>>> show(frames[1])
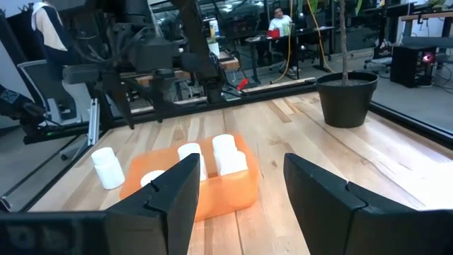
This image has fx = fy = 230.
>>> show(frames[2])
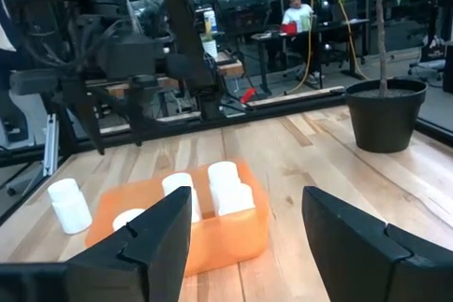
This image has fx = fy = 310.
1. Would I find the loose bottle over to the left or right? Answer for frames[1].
left
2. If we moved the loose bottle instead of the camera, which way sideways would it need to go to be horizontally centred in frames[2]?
right
